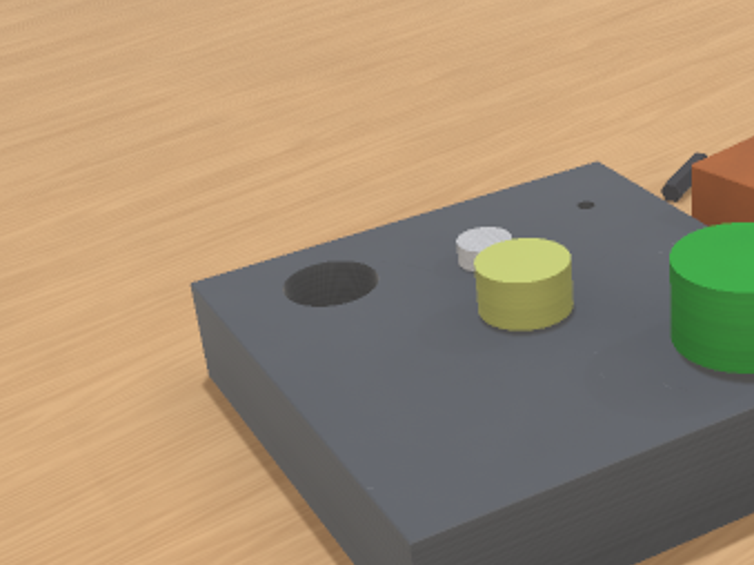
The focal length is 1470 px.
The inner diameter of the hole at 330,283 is 3 centimeters.
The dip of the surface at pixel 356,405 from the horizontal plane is 0°.
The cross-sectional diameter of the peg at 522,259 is 3 centimeters.
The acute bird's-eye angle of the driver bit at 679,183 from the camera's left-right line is 58°.
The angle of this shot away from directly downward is 62°.
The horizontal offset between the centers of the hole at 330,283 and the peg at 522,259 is 7 centimeters.
